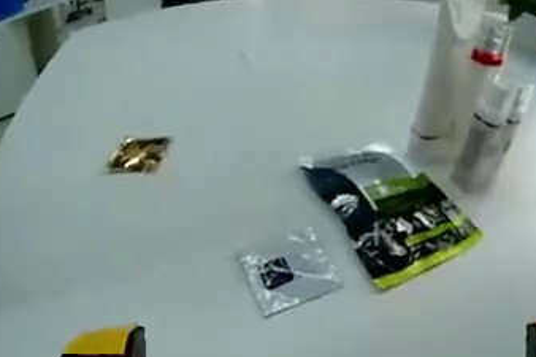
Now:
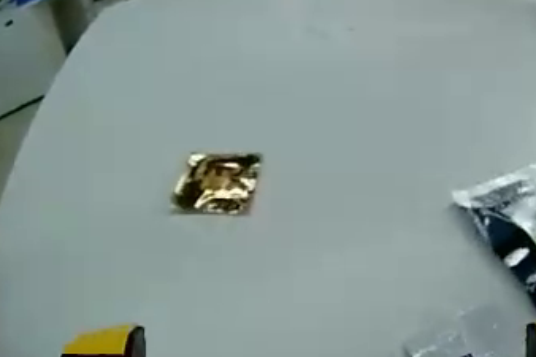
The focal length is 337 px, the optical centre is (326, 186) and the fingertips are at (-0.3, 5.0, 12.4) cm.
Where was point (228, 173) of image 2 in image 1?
[147, 148]
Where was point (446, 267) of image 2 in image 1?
[283, 206]
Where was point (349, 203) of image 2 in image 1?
[224, 166]
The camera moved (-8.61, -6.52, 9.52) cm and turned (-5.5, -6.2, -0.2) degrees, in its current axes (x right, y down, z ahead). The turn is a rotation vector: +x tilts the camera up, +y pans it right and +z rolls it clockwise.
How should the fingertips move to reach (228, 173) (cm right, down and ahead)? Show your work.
Match in image 1: (147, 148)
Lens distortion: too large to triangulate
Depth: about 25.9 cm
Right of the camera: about -7.8 cm
Down from the camera: about -1.0 cm
Offset = (right, down, depth) - fingertips = (-7.8, -1.0, 25.9) - (-0.3, 5.0, 12.4) = (-7.5, -6.0, 13.5) cm
Would the fingertips close on that exact spot? no
